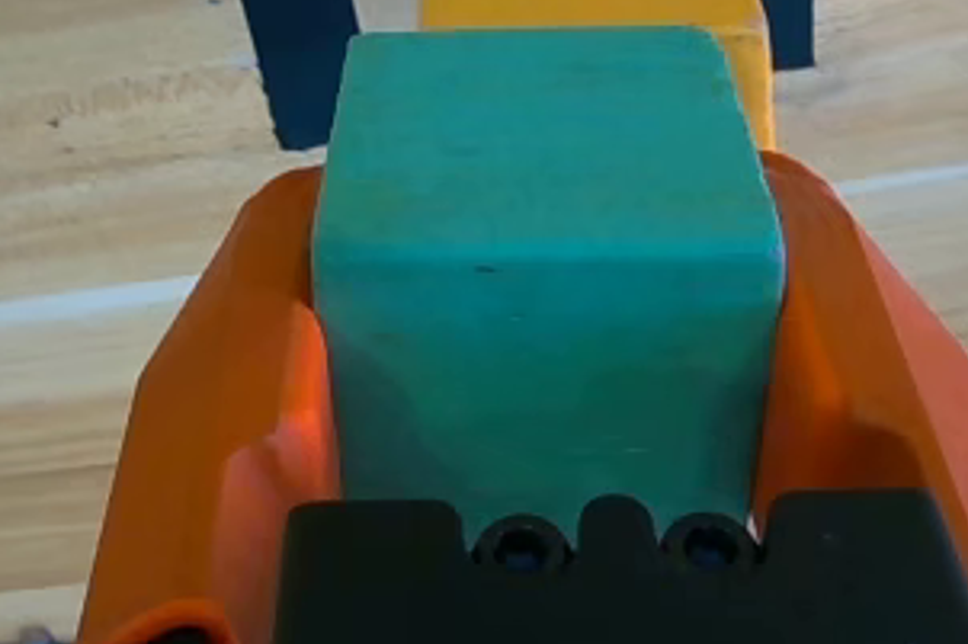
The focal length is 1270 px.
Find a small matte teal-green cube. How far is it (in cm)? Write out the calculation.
Location: (543, 232)
Edges: (316, 288), (784, 274)
Apparent size = √((784 - 316)² + (288 - 274)²) = 468 px
Physical size ≈ 3.9 cm
Depth = focal length × physical size / apparent size = 1270 × 3.9 / 468 = 10.6 cm
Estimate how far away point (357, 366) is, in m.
0.111
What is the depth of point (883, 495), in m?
0.077
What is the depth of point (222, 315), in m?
0.108
